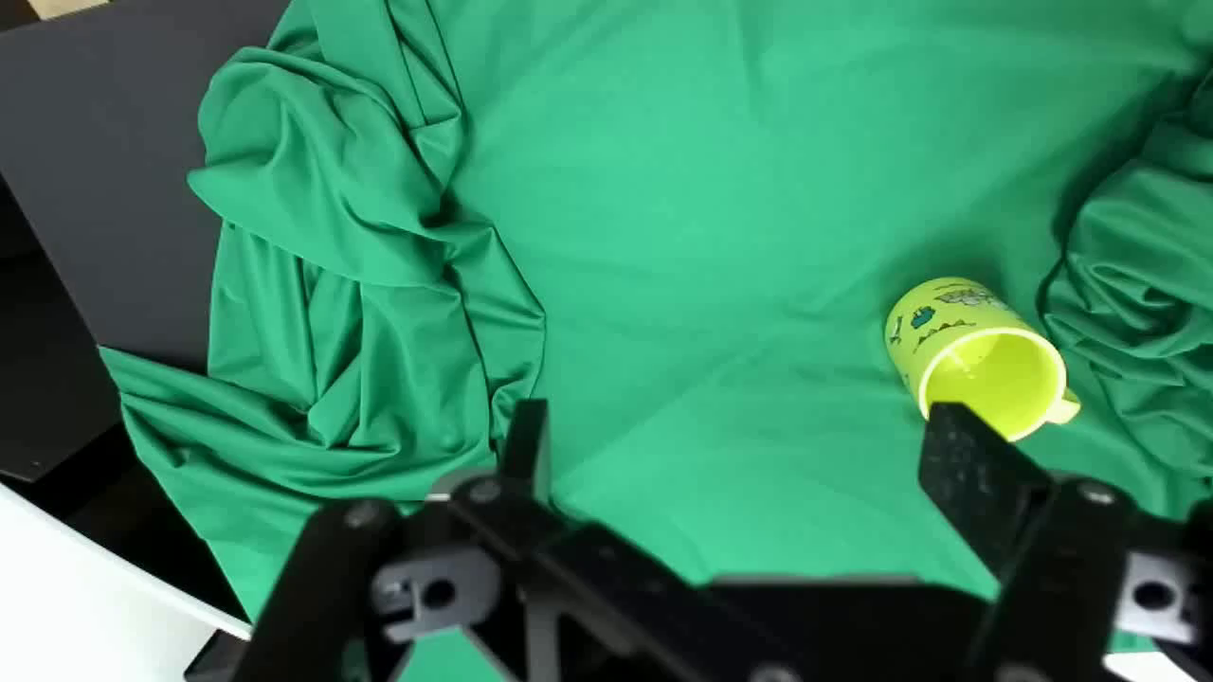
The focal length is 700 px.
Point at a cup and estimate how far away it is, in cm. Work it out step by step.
Pixel: (974, 358)
Endpoints: (931, 281), (1021, 438)
Span in the image = √((1021 - 931)² + (438 - 281)²) = 181 px
Physical span ≈ 12.1 cm
Depth = focal length · physical span / span in the image = 700 · 12.1 / 181 = 46.8 cm
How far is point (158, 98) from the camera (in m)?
0.510
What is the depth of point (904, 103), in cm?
46.1
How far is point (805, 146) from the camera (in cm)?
47.9
